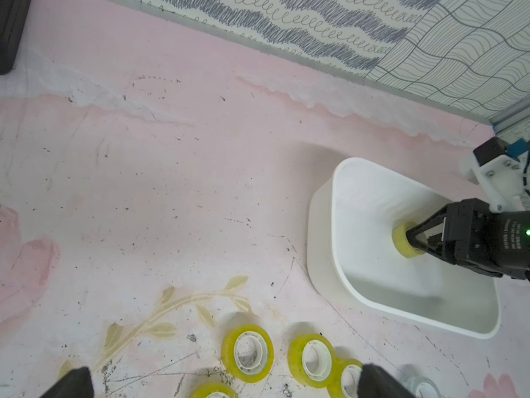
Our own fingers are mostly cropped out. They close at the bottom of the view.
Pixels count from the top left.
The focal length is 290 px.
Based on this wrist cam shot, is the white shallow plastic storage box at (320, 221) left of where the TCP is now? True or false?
false

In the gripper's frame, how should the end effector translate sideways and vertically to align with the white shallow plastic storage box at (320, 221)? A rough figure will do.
11 centimetres right and 6 centimetres down

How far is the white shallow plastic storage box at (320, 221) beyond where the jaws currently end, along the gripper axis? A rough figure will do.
22 centimetres

